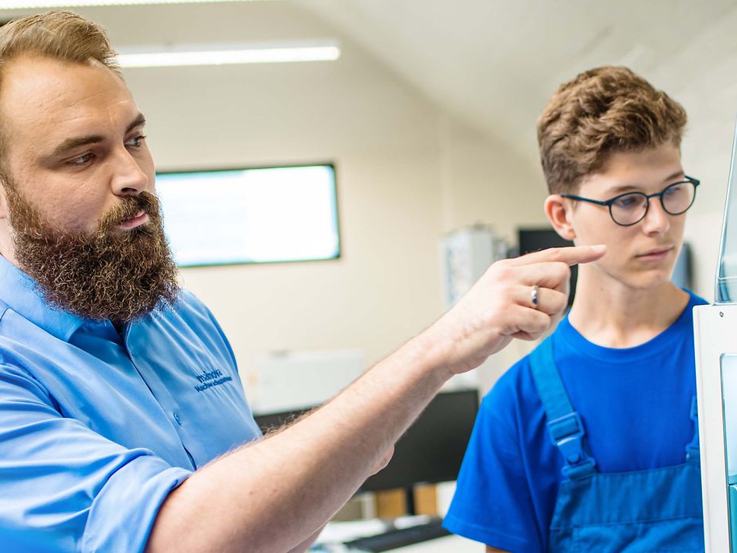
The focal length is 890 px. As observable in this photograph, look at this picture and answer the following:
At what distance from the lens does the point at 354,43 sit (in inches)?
274

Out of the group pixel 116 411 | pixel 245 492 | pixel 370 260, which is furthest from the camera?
pixel 370 260

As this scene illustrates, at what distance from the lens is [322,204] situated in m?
7.04

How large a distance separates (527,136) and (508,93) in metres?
0.66

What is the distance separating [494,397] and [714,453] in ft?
1.72

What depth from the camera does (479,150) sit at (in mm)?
6851

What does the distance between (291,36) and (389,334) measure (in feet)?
7.95

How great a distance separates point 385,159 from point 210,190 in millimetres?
1356

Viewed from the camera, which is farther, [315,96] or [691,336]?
[315,96]

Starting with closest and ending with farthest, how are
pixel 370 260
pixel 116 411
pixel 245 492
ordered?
pixel 245 492
pixel 116 411
pixel 370 260

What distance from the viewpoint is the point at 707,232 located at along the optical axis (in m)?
3.36

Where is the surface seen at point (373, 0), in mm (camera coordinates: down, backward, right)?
(-1593, -5181, 35)

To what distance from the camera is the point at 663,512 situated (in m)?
1.31

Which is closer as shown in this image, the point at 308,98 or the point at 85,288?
the point at 85,288

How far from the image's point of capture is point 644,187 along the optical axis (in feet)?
4.54

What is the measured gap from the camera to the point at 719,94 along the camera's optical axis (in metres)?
2.58

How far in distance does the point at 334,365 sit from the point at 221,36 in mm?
2862

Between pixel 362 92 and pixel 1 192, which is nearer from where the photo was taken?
pixel 1 192

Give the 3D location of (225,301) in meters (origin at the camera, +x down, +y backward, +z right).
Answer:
(0.19, -7.11, -1.08)

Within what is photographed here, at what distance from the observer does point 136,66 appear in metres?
6.98

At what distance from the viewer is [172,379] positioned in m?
1.43

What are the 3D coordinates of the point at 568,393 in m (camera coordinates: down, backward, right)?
(0.19, -1.42, 0.33)

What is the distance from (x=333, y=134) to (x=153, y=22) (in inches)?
62.3
